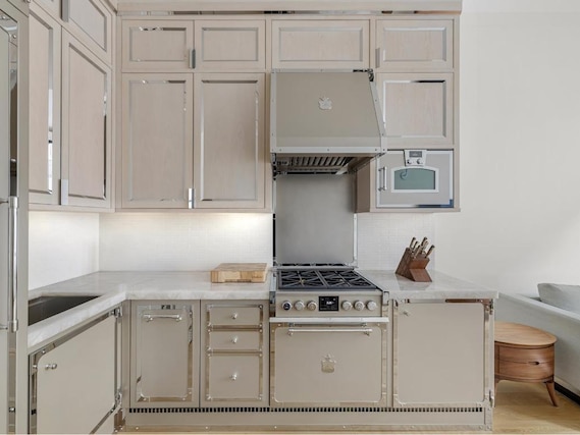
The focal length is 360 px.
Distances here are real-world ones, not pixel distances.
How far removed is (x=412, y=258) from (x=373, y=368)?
79 cm

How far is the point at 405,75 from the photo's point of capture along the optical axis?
248 centimetres

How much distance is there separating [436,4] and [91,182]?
257cm

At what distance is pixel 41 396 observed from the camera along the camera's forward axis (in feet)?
4.52

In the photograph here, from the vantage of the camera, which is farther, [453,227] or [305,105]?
[453,227]

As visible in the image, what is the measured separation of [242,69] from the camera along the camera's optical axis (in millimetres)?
2472

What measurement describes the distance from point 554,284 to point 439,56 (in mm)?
1950

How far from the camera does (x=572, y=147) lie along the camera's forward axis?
298 centimetres

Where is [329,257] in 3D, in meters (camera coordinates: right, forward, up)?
(0.32, 2.84, -0.32)

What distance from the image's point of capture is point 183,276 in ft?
8.51

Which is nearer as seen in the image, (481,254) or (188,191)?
(188,191)

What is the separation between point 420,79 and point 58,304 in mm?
2677

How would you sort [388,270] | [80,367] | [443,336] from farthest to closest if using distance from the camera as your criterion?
[388,270] → [443,336] → [80,367]

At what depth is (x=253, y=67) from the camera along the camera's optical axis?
8.13ft

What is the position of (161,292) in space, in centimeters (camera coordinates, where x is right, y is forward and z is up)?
(-76, 210, -45)

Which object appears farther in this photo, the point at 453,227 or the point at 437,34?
the point at 453,227

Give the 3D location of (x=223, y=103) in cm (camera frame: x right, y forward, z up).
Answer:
(-46, 247, 79)

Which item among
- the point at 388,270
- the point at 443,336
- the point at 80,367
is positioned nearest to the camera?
the point at 80,367

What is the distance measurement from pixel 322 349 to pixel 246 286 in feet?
1.97

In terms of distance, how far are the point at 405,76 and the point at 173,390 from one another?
8.29 ft

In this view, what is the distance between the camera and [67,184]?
74.9 inches

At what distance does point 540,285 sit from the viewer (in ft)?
9.29

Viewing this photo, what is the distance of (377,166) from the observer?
2494mm
